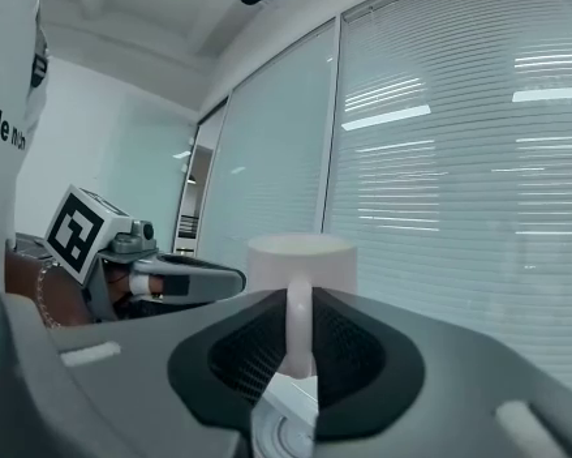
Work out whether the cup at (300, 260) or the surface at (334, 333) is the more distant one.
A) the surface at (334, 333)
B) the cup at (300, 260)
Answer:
B)
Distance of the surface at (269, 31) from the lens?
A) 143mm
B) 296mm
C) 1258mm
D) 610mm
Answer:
C)
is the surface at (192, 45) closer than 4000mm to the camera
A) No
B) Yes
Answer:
B)
